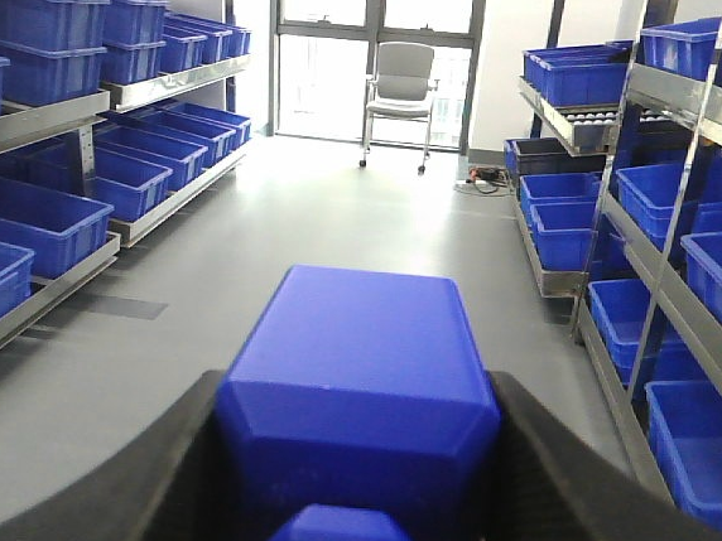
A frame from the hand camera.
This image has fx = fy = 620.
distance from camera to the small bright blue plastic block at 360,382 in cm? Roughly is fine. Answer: ~10 centimetres
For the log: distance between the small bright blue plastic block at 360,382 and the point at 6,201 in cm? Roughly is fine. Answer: ~253 centimetres
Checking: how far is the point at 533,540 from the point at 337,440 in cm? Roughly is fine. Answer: ~3 centimetres
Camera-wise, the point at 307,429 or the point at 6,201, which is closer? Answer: the point at 307,429
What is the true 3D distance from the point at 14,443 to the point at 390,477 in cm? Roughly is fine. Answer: ~181 centimetres
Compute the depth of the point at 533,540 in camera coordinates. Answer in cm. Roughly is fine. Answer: ~9 centimetres
